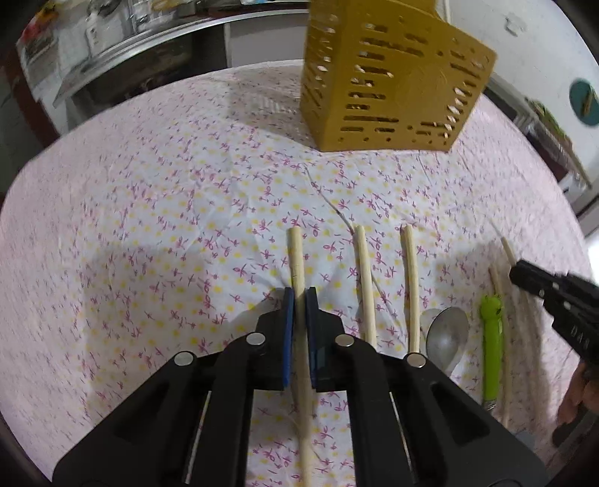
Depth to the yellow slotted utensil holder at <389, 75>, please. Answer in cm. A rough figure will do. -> About 12 cm
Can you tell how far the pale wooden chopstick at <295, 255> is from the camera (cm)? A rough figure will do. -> About 13 cm
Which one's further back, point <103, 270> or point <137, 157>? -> Point <137, 157>
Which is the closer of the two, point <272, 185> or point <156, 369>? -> Point <156, 369>
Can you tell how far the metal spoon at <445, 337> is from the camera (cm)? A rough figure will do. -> About 11 cm
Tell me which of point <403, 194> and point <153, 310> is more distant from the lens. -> Point <403, 194>
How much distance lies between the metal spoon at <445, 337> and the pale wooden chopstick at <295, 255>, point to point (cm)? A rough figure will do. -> About 11 cm
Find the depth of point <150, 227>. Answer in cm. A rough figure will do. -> About 13 cm
